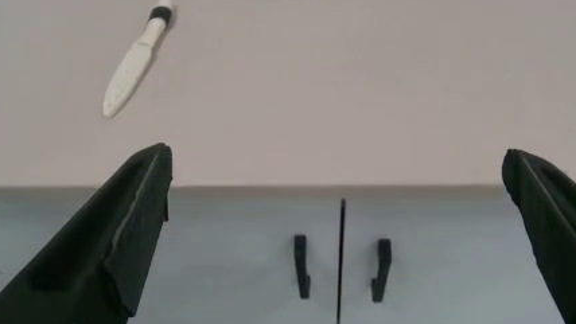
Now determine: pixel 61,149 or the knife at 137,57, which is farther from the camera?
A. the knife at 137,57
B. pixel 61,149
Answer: A
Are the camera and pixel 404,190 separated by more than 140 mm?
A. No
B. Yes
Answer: B
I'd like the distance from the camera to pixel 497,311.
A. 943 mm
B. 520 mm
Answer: B
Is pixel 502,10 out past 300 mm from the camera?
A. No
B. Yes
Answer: B
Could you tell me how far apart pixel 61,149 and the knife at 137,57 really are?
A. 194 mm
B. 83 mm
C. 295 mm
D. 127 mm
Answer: D
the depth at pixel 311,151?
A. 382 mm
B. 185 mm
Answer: A
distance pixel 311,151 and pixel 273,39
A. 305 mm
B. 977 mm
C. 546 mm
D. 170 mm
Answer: D
